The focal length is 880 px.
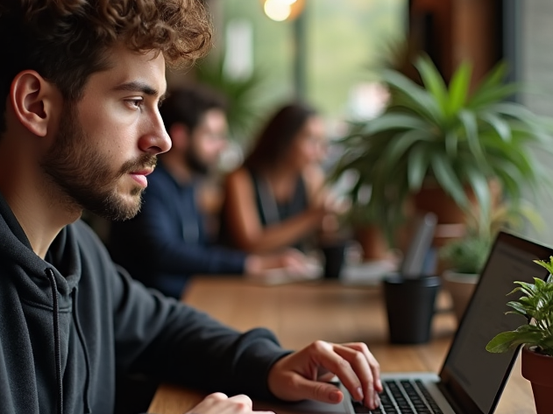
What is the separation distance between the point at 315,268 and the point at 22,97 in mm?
2092

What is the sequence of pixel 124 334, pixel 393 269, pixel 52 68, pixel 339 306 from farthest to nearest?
pixel 393 269
pixel 339 306
pixel 124 334
pixel 52 68

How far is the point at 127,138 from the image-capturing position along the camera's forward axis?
4.33 feet

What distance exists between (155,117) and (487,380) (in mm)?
637

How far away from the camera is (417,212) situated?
272cm

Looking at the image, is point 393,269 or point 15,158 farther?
point 393,269

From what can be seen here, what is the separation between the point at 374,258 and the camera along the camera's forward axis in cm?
338

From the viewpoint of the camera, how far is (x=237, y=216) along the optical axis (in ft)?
13.2

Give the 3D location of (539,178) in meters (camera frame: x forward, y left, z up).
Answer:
(2.55, -0.74, 0.08)

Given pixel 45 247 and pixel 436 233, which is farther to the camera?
pixel 436 233

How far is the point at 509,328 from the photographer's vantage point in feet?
4.38

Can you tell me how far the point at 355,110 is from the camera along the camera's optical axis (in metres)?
6.94

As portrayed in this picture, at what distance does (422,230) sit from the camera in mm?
2438

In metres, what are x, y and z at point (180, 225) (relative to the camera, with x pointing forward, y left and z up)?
(3.63, 0.40, -0.08)

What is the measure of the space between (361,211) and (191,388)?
4.17 ft

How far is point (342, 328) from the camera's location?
214 centimetres

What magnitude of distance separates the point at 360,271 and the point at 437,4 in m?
1.90

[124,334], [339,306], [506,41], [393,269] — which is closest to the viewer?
[124,334]

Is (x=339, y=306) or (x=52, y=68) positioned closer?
(x=52, y=68)

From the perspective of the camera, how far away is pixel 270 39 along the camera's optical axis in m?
7.56

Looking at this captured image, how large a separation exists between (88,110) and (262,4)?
6176 millimetres

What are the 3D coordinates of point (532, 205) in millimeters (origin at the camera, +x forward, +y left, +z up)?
(3385, -957, 5)

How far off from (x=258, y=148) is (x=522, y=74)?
126 centimetres
